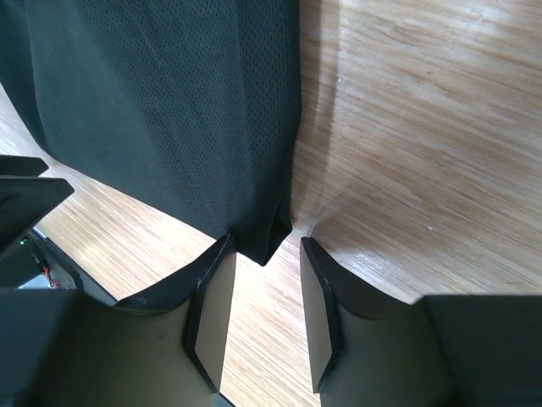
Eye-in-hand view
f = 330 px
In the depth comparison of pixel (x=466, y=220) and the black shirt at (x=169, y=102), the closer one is pixel (x=466, y=220).
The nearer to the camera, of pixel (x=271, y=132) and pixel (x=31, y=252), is pixel (x=271, y=132).
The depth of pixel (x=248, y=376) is 26.5cm.
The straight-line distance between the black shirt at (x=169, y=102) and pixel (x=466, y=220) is 11.9cm.
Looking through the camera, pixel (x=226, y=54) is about 11.2cm away.
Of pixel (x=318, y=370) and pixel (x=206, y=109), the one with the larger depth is pixel (x=206, y=109).
